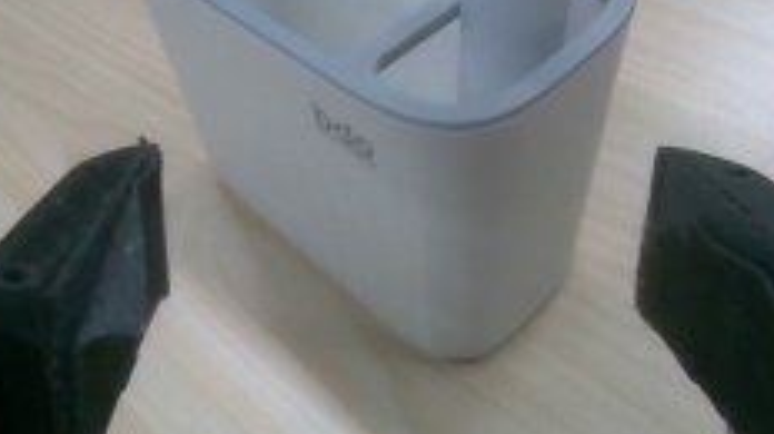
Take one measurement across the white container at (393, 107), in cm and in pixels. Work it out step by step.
Real size ≈ 13.9 cm
Edges: (154, 18), (589, 180)
Apparent size = √((589 − 154)² + (180 − 18)²) = 464 px
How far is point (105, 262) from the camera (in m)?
0.08
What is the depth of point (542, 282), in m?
0.22
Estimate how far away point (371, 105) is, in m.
0.16
